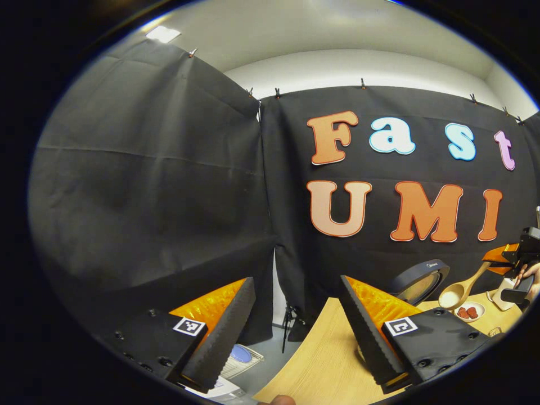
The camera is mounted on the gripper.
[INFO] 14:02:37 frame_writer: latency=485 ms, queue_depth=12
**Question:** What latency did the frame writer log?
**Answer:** The frame writer logged a latency of 485 ms.

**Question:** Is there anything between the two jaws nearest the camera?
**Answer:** No, they're open and empty

**Question:** What's the z-distance of pixel <143, 193> from the camera?
**Answer:** roughly 0.41 meters

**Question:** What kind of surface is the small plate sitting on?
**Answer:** A light wooden table

**Question:** With the spot at <416, 279> as zero, what's the depth of pixel <214, 100>?
**Answer:** roughly 0.42 meters

**Question:** How far are pixel <354, 110> and the spot at <416, 279> from each other?
**Answer:** roughly 0.85 meters

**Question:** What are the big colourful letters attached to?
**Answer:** A black curtain

